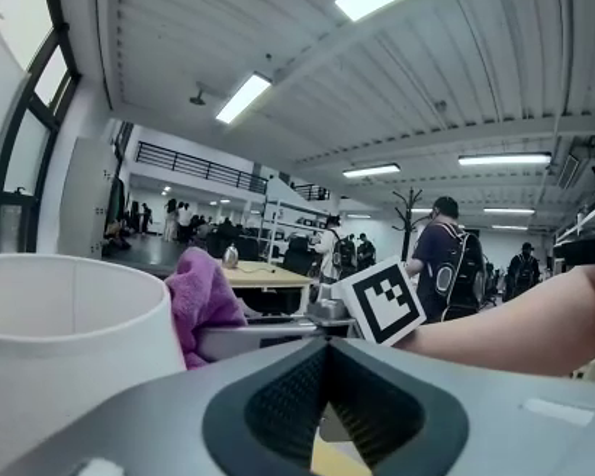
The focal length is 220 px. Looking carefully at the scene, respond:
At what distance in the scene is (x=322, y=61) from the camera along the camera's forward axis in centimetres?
158.3

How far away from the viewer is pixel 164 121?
333.6 centimetres

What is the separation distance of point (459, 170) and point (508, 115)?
6.186ft

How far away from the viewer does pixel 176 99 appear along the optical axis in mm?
2784

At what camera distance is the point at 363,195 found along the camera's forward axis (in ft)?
15.032

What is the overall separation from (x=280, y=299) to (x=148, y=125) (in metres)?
3.655

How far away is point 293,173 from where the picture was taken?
15.163 feet

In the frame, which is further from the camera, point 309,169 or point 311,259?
point 309,169

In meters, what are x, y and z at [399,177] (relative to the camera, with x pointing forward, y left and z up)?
(4.325, -2.199, 1.311)

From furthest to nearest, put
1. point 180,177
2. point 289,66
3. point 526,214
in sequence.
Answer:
point 180,177, point 526,214, point 289,66

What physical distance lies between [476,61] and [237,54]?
228.8cm

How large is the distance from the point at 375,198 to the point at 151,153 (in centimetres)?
634.8

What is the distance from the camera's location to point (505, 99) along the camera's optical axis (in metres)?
1.430

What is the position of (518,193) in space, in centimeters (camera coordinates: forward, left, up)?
(327.3, -467.9, 92.2)

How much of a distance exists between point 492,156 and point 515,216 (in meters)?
3.136

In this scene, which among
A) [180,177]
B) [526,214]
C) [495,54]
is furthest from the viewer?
[180,177]

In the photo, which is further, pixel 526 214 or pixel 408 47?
pixel 526 214

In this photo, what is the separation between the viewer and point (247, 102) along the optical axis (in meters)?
2.138

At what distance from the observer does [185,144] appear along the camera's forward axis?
5.259 meters

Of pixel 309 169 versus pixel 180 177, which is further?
pixel 180 177

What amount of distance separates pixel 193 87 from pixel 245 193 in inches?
111.69

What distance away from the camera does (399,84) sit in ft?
6.035

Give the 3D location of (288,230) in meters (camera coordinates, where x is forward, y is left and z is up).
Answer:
(4.532, 0.198, 0.164)
